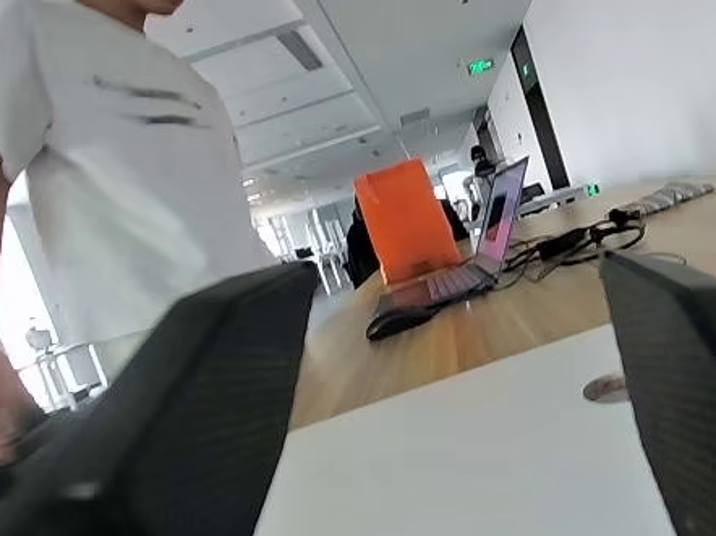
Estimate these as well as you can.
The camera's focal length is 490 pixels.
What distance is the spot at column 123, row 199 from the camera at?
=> Around 35.2 in.
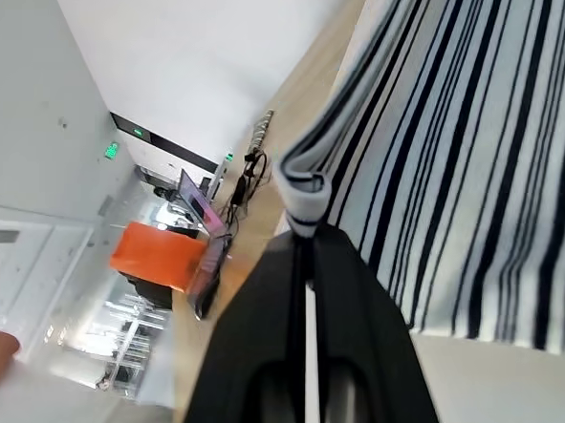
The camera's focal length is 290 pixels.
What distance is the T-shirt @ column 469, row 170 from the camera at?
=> Around 6.0 in.
